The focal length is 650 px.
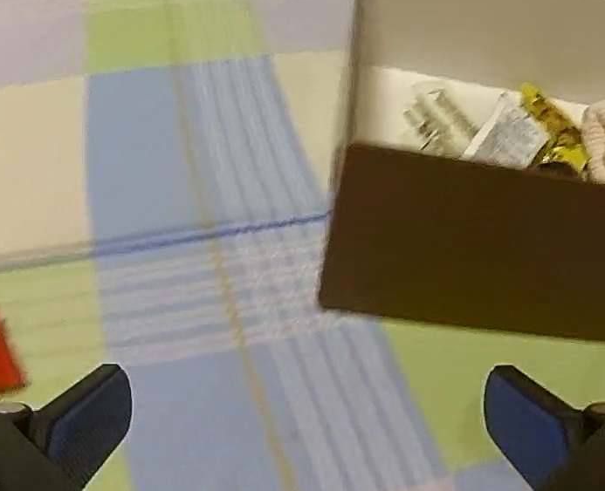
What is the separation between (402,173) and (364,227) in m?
0.039

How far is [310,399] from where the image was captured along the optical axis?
1.051 feet

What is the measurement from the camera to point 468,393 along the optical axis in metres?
0.330

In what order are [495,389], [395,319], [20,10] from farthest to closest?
[20,10], [395,319], [495,389]

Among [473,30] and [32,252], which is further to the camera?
[473,30]

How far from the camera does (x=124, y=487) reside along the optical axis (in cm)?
27.8

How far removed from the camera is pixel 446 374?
33.7cm

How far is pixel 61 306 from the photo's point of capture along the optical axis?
13.38 inches

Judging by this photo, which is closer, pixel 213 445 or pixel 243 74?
pixel 213 445

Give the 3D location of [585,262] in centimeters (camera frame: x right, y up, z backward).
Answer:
(14.1, -0.9, -30.4)

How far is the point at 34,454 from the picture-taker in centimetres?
8.3

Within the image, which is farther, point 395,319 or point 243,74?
point 243,74

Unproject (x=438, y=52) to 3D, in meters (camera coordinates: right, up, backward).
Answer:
(0.108, 0.153, -0.497)

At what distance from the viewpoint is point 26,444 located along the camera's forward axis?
8.5 centimetres

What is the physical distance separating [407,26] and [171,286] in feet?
0.908

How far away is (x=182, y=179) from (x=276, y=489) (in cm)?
21.0

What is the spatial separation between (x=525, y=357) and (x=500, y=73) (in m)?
0.257

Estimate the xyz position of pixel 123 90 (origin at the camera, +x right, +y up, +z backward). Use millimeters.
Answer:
(-133, 114, -462)

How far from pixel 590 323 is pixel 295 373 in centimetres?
16.8

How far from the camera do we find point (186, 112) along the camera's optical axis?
45.4cm

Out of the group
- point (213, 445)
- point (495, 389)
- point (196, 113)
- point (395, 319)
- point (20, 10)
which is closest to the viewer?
point (495, 389)

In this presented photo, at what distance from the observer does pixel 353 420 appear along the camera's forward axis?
315mm

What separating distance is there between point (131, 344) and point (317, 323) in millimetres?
100
